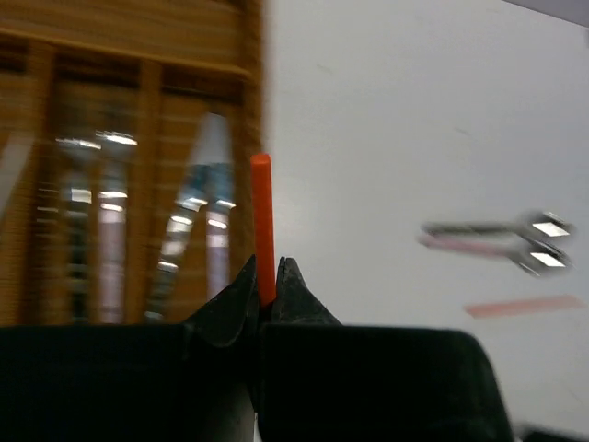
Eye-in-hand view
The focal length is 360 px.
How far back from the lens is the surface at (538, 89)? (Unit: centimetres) About 55.3 cm.
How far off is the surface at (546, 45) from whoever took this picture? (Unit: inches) About 22.5 in.
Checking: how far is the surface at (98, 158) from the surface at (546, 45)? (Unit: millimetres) About 674 mm.
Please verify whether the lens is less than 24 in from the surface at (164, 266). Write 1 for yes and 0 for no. 1
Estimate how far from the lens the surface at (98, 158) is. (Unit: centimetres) About 33.5 cm.
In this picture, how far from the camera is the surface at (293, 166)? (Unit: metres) About 0.406 m.
